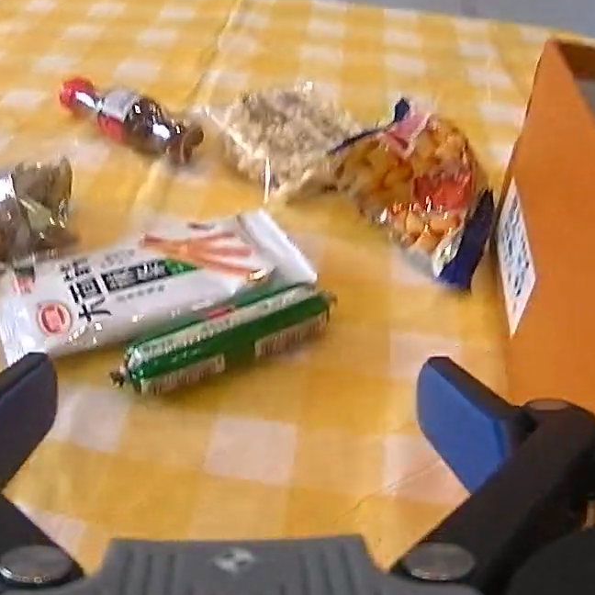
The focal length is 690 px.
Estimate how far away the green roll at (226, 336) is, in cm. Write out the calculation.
Real size: about 9.0 cm
Edge pixels: (113, 376), (331, 300)
Apparent size = sqrt((331 - 113)^2 + (376 - 300)^2) = 231 px
Distance from the camera = focal length * real size / apparent size = 690 * 9.0 / 231 = 26.9 cm
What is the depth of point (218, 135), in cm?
38.2
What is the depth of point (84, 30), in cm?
52.0
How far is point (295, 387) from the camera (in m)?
0.258
